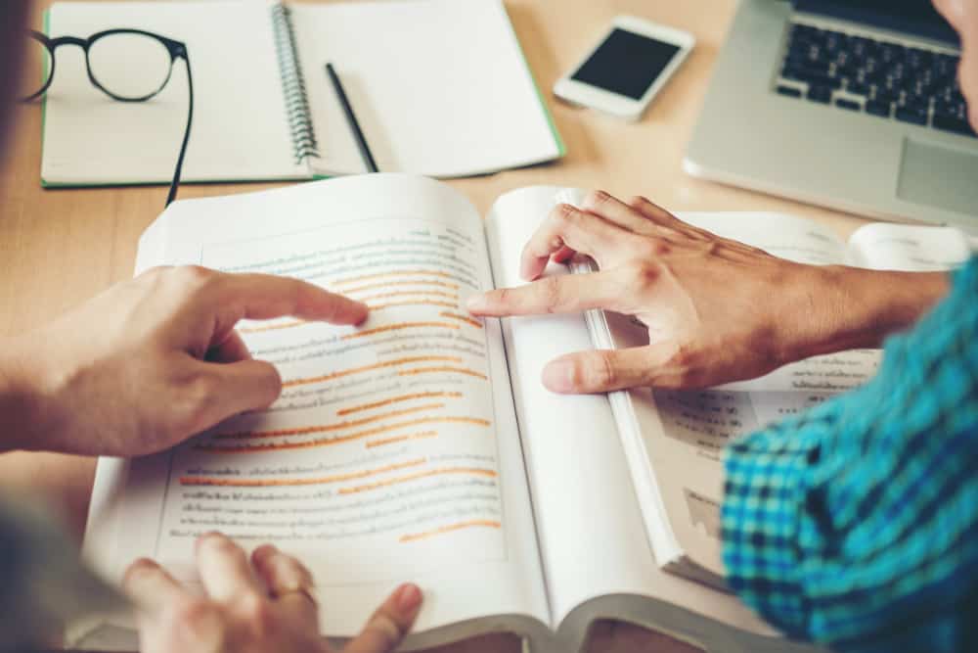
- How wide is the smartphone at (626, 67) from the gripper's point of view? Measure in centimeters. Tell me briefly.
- The breadth of the smartphone at (626, 67) is about 6.6 cm.
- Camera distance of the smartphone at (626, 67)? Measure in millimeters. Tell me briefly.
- Looking through the camera, the smartphone at (626, 67) is about 819 mm away.
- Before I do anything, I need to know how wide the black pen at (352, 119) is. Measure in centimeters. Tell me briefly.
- The width of the black pen at (352, 119) is 0.7 cm.
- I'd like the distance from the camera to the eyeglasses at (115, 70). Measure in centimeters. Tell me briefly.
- In camera coordinates, the eyeglasses at (115, 70) has a depth of 77.2 cm.
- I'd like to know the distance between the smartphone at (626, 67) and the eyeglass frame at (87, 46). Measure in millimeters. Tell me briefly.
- The smartphone at (626, 67) and the eyeglass frame at (87, 46) are 399 mm apart.
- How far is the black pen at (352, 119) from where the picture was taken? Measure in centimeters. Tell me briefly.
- In this image, the depth of the black pen at (352, 119) is roughly 74.8 cm.
